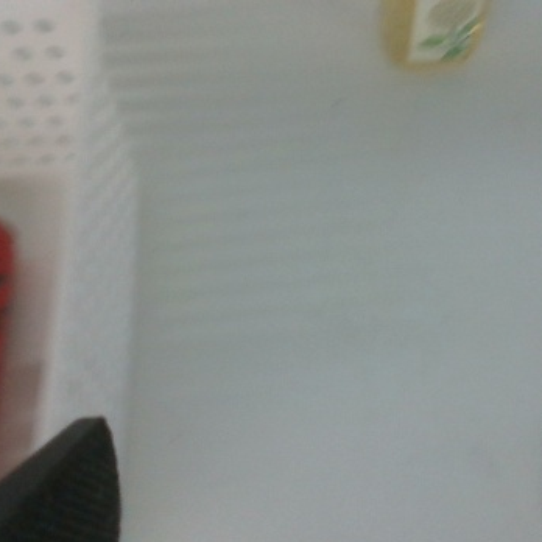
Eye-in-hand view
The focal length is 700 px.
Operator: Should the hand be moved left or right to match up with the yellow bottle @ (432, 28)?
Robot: right
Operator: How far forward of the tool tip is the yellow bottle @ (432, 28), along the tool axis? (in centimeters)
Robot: 35.0
